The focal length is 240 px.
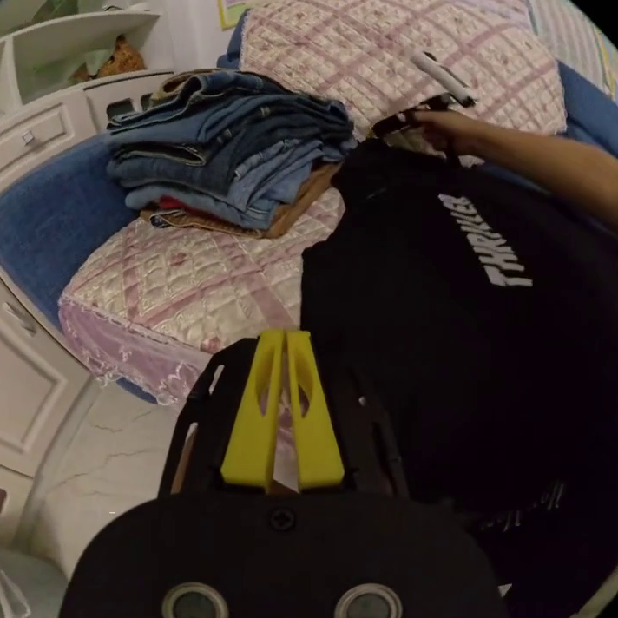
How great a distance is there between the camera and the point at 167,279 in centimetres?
47.5

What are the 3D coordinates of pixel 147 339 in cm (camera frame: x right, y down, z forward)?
(-30.6, 5.3, 39.8)

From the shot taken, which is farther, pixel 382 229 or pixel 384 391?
pixel 382 229

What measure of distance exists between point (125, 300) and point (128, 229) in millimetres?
369

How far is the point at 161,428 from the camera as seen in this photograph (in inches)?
43.55

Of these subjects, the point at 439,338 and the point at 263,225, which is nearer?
the point at 439,338

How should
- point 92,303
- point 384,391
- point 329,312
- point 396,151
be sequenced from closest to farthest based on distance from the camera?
point 384,391 < point 329,312 < point 92,303 < point 396,151

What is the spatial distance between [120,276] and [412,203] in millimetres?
780

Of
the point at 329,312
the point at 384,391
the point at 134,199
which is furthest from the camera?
the point at 134,199

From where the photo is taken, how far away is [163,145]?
0.429 m

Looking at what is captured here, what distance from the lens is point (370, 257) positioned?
0.454m

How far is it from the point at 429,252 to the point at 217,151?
0.483 metres

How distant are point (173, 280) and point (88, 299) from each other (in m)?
0.279

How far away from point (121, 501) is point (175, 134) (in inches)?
65.92

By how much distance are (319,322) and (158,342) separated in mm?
295

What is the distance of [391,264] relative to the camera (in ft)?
1.443

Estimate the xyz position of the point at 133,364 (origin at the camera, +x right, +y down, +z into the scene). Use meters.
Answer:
(-0.370, 0.111, 0.422)

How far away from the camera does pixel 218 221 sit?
595 millimetres

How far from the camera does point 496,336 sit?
0.333m

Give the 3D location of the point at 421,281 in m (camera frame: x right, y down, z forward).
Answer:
(0.198, -0.051, 0.409)

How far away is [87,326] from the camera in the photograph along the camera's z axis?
46.8cm

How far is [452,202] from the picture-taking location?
2.114 ft
